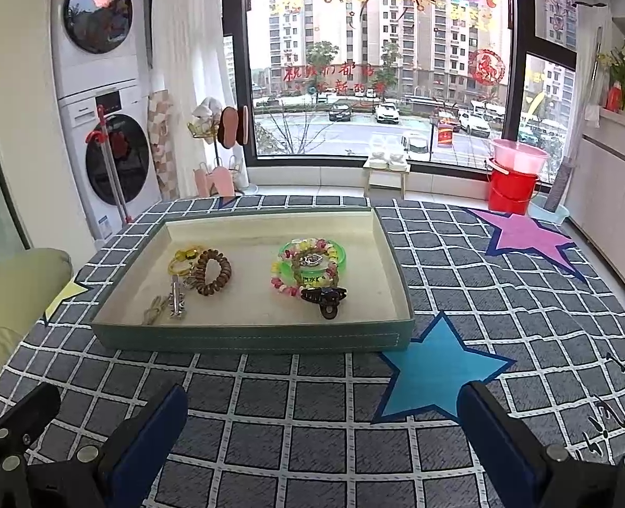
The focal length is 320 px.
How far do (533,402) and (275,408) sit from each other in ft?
0.675

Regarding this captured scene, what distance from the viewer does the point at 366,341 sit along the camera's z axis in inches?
9.58

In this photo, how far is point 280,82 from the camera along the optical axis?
6.212 feet

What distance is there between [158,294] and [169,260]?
0.239 ft

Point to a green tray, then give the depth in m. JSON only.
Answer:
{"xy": [252, 340], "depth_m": 0.243}

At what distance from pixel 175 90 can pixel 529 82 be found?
88.07 inches

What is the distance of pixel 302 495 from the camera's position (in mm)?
153

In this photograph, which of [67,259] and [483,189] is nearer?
[67,259]

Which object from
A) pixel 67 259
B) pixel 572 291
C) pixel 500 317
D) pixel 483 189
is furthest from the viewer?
pixel 483 189

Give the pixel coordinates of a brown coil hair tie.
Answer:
(213, 272)

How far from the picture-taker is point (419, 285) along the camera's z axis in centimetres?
32.4

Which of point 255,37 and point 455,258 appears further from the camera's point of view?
point 255,37

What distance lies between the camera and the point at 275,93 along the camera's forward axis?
6.364ft

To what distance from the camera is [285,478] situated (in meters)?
0.163

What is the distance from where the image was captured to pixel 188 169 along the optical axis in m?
1.945

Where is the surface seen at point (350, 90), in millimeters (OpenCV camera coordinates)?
(232, -1059, 1863)

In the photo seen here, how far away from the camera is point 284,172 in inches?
83.84

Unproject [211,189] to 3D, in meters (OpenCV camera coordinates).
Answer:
(-0.618, -0.402, 1.877)

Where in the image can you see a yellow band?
[184,259]

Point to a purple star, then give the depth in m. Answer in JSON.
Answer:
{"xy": [529, 238], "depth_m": 0.411}

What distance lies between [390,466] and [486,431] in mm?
132

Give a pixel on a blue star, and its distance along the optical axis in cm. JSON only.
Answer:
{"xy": [440, 371], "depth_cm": 23.0}
